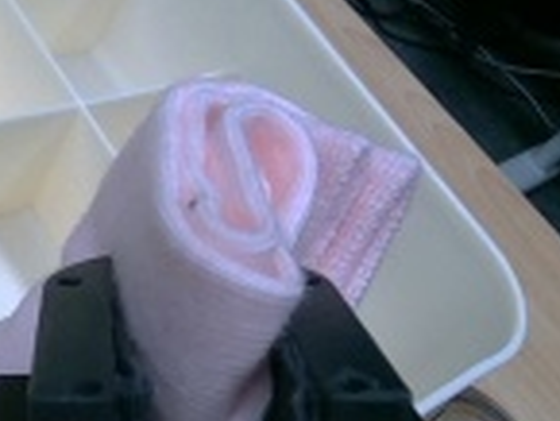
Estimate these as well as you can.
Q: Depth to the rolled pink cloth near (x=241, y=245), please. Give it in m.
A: Roughly 0.085 m.
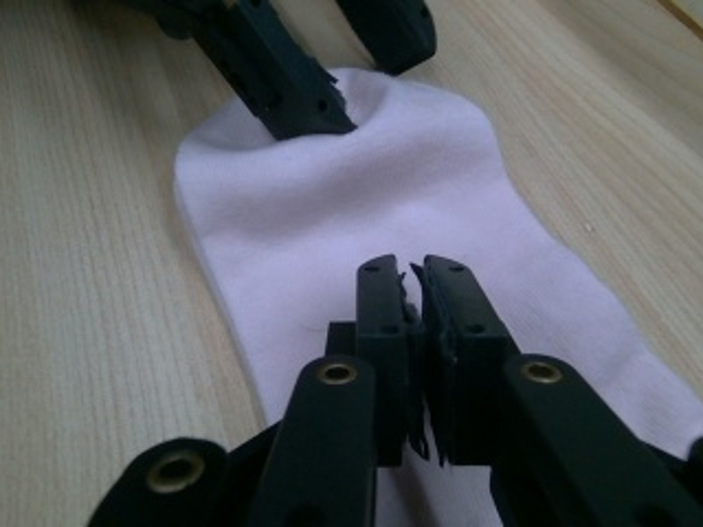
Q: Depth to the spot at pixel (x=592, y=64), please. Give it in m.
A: Roughly 0.161 m.
